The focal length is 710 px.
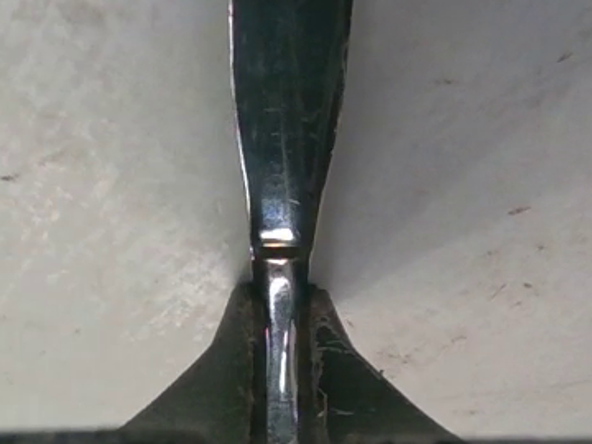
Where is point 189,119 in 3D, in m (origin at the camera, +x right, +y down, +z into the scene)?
(-0.017, -0.016, 0.112)

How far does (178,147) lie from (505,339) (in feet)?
0.31

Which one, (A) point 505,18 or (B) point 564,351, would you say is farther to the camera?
(B) point 564,351

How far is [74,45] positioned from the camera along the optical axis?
10.1cm

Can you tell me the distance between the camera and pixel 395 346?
167mm

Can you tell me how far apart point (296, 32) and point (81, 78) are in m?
0.03

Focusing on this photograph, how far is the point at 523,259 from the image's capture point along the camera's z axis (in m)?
0.14

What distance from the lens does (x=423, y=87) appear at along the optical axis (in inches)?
4.32

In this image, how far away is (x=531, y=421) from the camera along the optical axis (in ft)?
0.67

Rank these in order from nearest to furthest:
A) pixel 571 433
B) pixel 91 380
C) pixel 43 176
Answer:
pixel 43 176
pixel 91 380
pixel 571 433

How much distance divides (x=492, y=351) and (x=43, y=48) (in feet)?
0.40

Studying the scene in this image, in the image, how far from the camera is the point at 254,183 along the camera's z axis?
0.12m

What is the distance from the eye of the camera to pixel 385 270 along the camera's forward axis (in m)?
0.14

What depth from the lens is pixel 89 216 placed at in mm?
128

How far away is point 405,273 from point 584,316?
0.05 m

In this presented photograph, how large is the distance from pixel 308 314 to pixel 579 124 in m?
0.06

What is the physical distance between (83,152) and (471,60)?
0.208 feet

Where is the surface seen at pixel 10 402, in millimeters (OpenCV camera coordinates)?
(-72, 46, 178)

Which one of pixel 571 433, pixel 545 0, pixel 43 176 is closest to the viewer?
pixel 545 0

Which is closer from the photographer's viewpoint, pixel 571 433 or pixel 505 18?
pixel 505 18

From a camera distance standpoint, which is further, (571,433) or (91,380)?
(571,433)

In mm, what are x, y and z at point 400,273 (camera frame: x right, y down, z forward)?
(21, 11, 145)

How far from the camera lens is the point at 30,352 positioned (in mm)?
161
